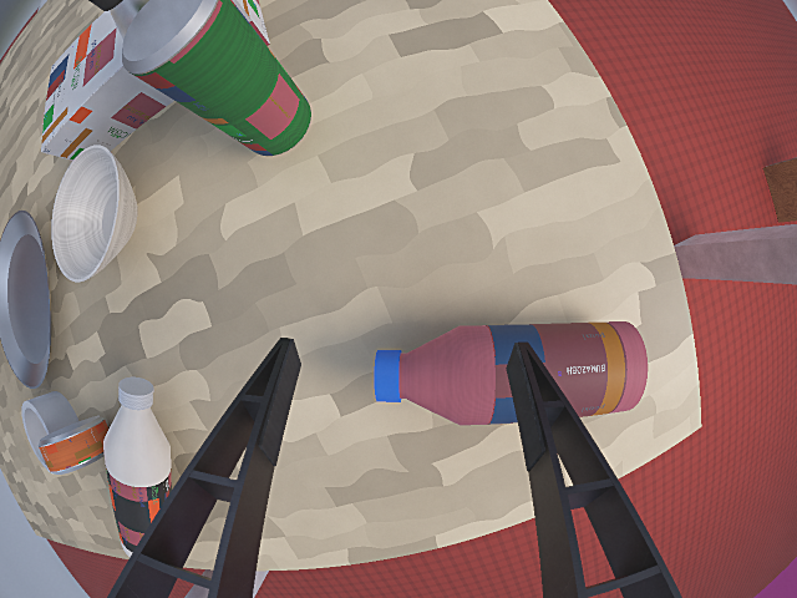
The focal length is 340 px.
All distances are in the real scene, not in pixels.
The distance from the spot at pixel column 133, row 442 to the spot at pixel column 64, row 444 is 9.4 cm.
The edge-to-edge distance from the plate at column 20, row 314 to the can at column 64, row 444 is 6.7 cm.
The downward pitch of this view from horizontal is 84°.
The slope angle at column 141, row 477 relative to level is 49°.
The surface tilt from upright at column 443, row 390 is 63°.
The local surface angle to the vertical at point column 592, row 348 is 49°.
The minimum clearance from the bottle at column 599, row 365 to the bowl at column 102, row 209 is 20.6 cm.
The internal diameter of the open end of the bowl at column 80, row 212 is 10.7 cm.
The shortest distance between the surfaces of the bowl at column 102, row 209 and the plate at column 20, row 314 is 7.2 cm.
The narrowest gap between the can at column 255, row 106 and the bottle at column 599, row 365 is 14.4 cm.
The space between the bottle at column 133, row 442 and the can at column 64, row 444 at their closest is 1.4 cm.
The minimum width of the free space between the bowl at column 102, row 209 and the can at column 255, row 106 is 9.2 cm.
